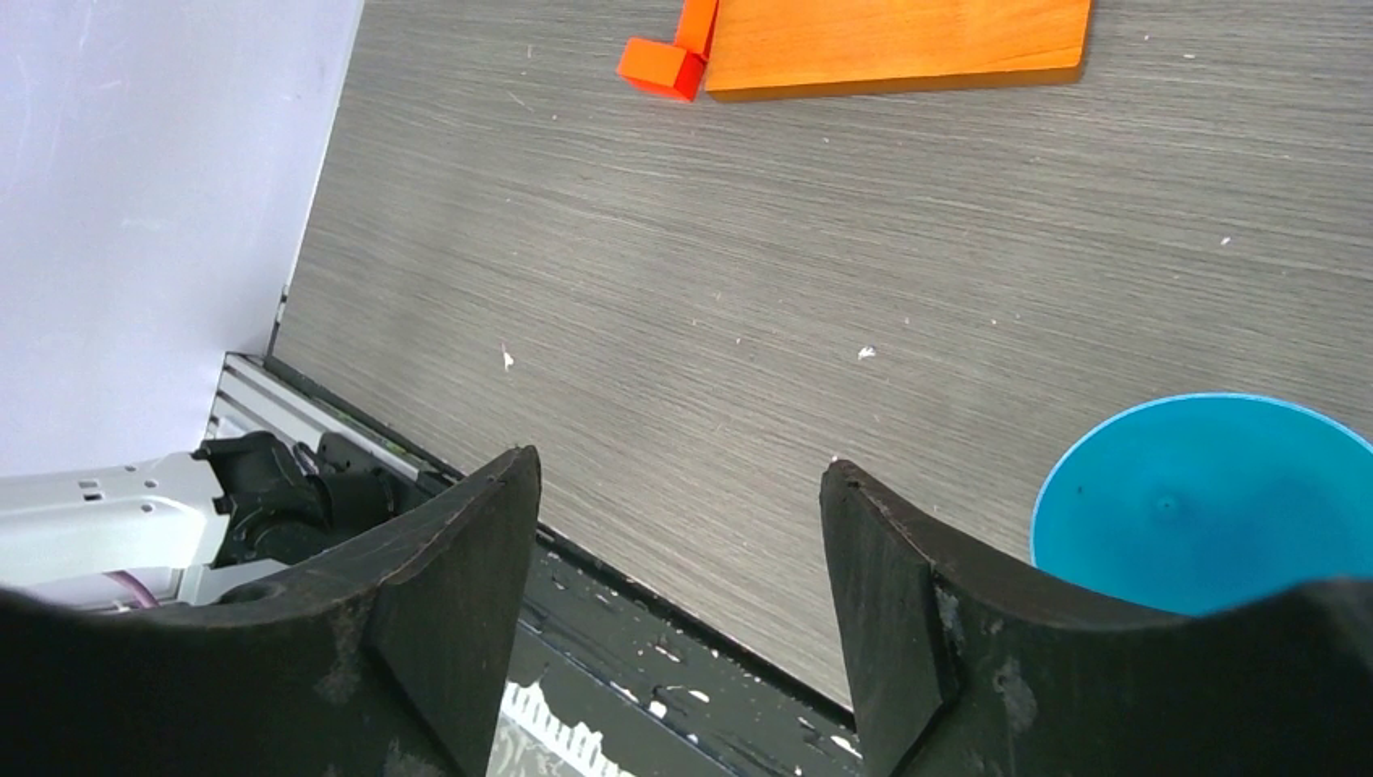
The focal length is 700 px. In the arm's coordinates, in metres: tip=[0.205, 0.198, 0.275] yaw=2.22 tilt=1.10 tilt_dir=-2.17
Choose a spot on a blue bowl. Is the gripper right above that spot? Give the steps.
Blue bowl: pixel (1203, 509)
Where the gripper would land: (944, 476)
Error right in the picture ~ 0.110 m
Error up in the picture ~ -0.013 m
Picture right, in the arm's axes = (cos(yaw), sin(yaw)) = (cos(2.22), sin(2.22)) = (-0.605, 0.797)
Picture up, in the arm's axes = (-sin(yaw), cos(yaw)) = (-0.797, -0.605)
Move = error right * picture right + error up * picture up = 0.110 * (-0.605, 0.797) + (-0.013) * (-0.797, -0.605) = (-0.056, 0.096) m
New position = tip + move = (0.205, 0.198) + (-0.056, 0.096) = (0.149, 0.294) m
Distance to move = sqrt((-0.056)**2 + 0.096**2) = 0.111 m
Lined up (within 0.02 m)? 0.111 >= 0.02, so no
